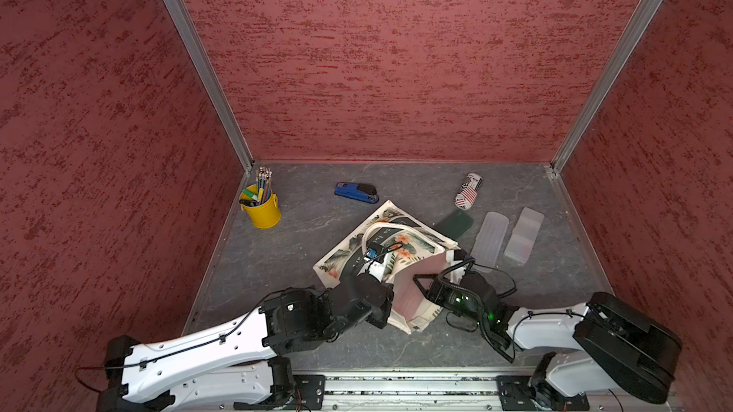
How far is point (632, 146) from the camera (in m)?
0.897
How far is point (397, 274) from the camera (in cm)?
68.0
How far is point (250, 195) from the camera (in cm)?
99.8
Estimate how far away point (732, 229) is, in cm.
63.6
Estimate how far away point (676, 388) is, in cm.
75.6
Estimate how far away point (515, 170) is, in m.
1.214
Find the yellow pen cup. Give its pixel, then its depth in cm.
(257, 199), 98.9 cm
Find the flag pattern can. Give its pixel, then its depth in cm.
(465, 199), 108.8 cm
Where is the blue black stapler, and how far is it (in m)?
(363, 192), 1.101 m
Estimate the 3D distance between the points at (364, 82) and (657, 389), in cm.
93.0
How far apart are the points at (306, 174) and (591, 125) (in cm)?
100.0
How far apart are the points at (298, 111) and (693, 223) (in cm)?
110.3
